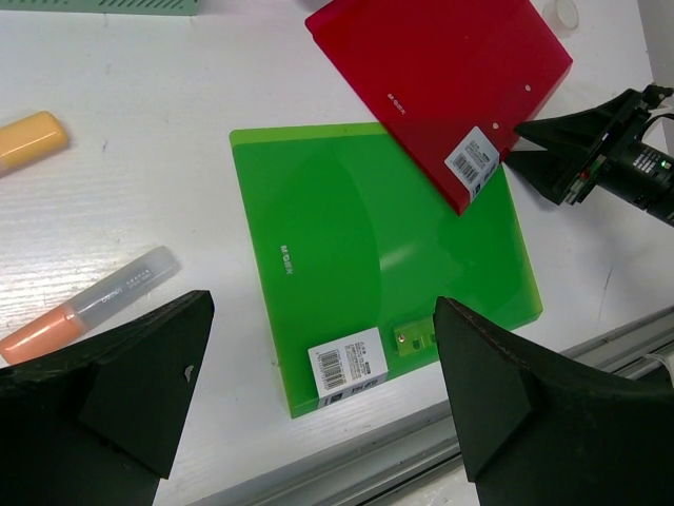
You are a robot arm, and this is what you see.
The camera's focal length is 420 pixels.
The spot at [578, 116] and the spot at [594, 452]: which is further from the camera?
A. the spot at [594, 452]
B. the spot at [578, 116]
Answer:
B
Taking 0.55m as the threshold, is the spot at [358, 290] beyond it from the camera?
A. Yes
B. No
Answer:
B
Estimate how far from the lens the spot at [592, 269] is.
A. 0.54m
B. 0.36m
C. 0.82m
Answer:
A
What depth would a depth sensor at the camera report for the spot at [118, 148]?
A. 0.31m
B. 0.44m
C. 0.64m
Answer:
A
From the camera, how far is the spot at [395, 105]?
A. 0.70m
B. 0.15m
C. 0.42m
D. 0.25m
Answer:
C
